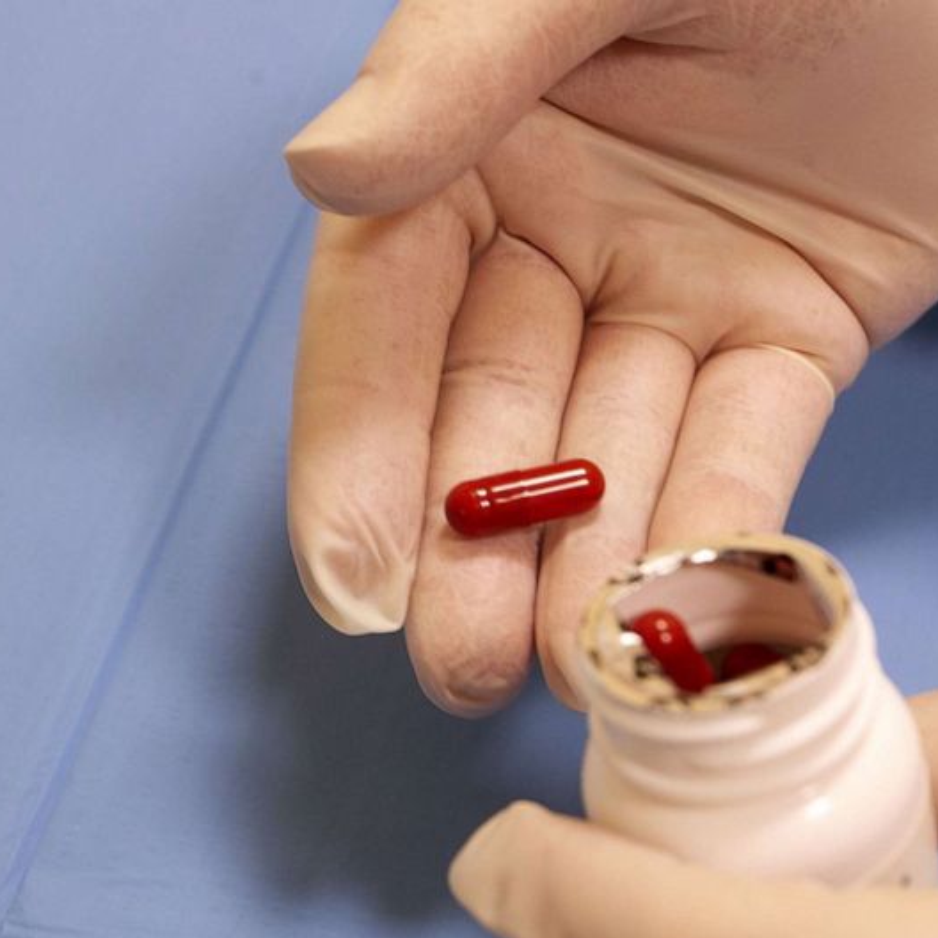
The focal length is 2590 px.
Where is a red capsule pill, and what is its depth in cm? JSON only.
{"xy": [524, 498], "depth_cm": 36.6}
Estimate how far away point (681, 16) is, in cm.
38.2
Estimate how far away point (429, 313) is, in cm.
38.6
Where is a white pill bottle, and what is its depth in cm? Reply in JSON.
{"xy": [759, 727], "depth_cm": 26.2}
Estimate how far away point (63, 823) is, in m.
0.40
